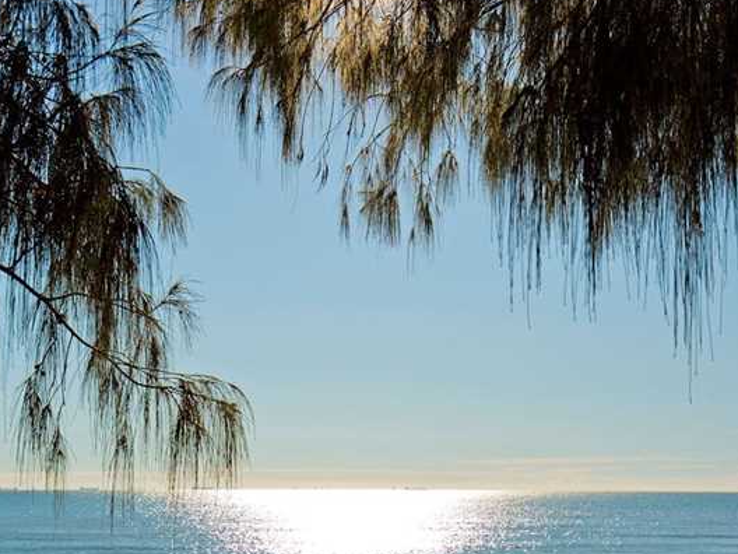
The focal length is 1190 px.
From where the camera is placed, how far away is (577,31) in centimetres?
231

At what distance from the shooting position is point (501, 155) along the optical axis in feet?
9.53

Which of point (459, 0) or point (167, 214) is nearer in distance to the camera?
point (459, 0)

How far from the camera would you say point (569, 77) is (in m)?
2.28

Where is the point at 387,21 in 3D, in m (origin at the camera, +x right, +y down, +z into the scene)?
(0.05, -0.66, 3.09)

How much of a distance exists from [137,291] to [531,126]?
1.36 meters

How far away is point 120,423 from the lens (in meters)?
3.59

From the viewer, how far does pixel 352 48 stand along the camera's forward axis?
3.23m

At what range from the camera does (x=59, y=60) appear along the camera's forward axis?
2.93m

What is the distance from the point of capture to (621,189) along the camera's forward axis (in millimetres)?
2264

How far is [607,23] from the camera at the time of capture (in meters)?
2.25

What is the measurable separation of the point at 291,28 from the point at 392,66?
0.93 feet

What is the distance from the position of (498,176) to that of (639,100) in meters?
0.96

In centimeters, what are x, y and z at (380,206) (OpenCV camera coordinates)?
(4, -23, 392)

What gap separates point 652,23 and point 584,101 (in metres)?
0.19

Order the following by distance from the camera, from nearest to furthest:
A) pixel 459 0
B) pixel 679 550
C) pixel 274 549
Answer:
pixel 459 0, pixel 679 550, pixel 274 549

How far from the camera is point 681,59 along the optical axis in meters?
2.17

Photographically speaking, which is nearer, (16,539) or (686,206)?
(686,206)

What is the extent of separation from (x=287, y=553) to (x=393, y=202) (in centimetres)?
6918

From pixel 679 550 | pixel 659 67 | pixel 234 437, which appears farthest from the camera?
pixel 679 550

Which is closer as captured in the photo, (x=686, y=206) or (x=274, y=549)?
(x=686, y=206)

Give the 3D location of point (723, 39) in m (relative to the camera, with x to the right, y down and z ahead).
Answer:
(0.64, -0.43, 2.16)

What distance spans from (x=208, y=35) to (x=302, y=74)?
0.39m
